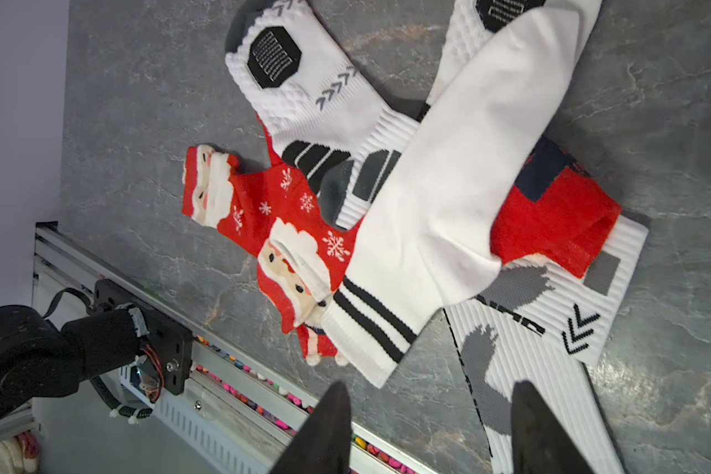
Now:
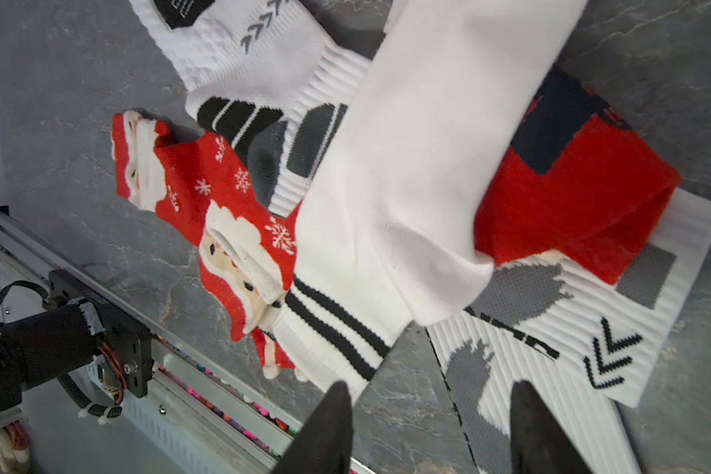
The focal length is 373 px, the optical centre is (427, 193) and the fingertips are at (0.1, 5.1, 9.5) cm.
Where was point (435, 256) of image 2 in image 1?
[461, 256]
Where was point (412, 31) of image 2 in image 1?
[451, 107]
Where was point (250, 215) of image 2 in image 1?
[312, 230]
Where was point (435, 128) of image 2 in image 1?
[465, 170]
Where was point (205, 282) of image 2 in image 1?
[261, 285]
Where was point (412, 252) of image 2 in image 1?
[445, 253]
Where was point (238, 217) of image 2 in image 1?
[301, 231]
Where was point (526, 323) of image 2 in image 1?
[522, 308]
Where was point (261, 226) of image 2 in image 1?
[319, 238]
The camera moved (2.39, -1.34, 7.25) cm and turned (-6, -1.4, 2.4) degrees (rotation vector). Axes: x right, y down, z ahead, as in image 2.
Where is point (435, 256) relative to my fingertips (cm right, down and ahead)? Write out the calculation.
In image 1: (461, 256)
Lens distortion: small, but non-square pixels can throw off triangulation
Estimated depth: about 15.3 cm
Right of the camera: about 0.3 cm
Down from the camera: about 2.4 cm
Offset = (right, down, depth) - fingertips = (0.3, 2.4, 15.3) - (0.1, 5.1, 9.5) = (0.2, -2.7, 5.8) cm
Would the fingertips close on that exact spot? no
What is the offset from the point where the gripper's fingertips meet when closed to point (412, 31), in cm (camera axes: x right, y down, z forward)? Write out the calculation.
In image 1: (451, 107)
Lens distortion: small
Without the rotation = (451, 107) rotated by (6, 1.4, -2.4) degrees = (456, 63)
Disparity in x = 456 - 412 = 44 px
Pixels from centre = 456 - 427 = 29 px
Depth = (focal length * move right - pixels from centre * move ahead) / disparity = (373 * 2.39 - 29 * 7.25) / 44 = (891.47 - 210.25) / 44 = 681.22 / 44 = 15.5 cm
Right of the camera: about -0.6 cm
Down from the camera: about -6.3 cm
Offset = (right, down, depth) - fingertips = (-0.6, -6.3, 15.5) - (0.1, 5.1, 9.5) = (-0.7, -11.4, 6.0) cm
Would the fingertips close on that exact spot? no
